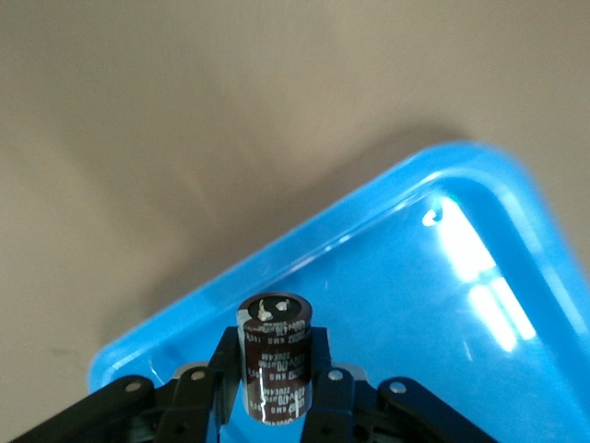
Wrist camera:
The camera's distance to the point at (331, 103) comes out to 18.0 cm.
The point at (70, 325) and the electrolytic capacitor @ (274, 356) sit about 17.8 cm from each other.
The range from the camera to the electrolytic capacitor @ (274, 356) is 13.3 cm.
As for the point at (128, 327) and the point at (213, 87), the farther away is the point at (128, 327).
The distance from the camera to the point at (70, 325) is 23.7 cm.
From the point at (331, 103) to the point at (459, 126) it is 6.4 cm.
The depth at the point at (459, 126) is 17.5 cm.
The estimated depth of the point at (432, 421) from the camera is 9.4 cm.
